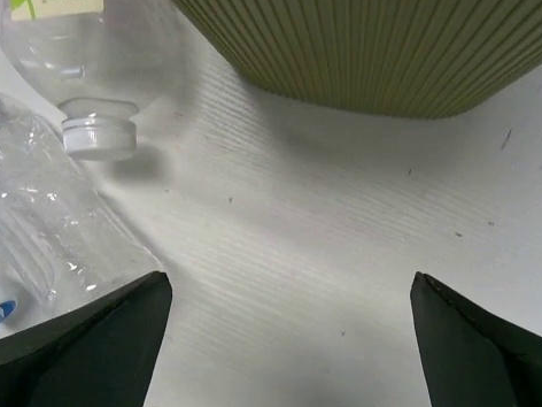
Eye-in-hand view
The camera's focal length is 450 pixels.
Question: To bring the orange-and-white labelled bottle at column 68, row 31 within the gripper's grasp, should the gripper travel toward the camera image's left side?
Answer: Yes.

Question: Would the bin at column 401, row 20 be on the right or left hand side of a person looking over the camera's shoulder?
Answer: Right.

